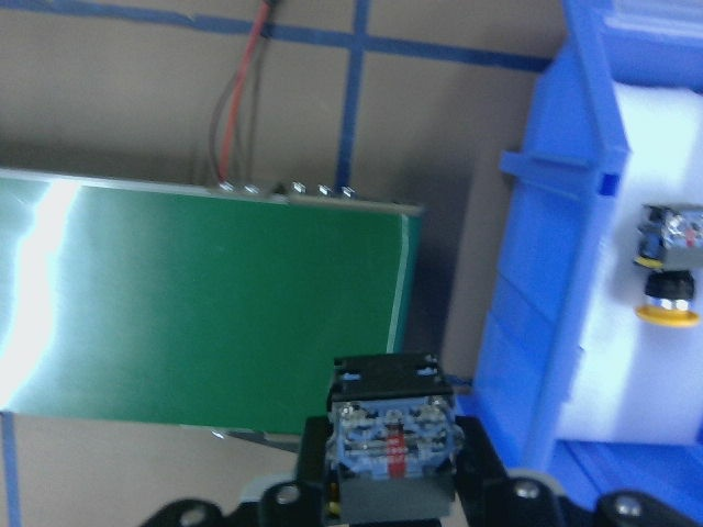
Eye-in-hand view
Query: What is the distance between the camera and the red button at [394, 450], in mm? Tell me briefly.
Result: About 138 mm.
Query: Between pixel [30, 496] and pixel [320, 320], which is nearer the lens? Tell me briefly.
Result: Pretty sure it's pixel [320, 320].
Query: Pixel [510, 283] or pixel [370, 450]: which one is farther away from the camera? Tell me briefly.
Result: Pixel [510, 283] is deeper.
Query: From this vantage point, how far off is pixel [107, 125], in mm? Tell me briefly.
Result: About 340 mm.
